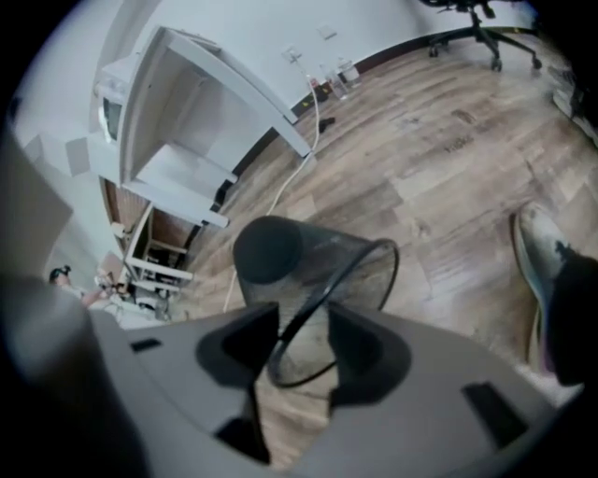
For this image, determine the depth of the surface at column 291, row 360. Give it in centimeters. 30.4 centimeters
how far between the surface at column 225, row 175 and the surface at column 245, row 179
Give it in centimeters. 26.7 centimeters
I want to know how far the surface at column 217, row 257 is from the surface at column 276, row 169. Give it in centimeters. 70.6 centimeters
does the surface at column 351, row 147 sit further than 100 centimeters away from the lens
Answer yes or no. no
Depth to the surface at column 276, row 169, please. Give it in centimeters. 72.9 centimeters
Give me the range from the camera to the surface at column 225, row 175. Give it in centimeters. 112.4 centimeters
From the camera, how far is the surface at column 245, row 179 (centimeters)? 104.1 centimeters
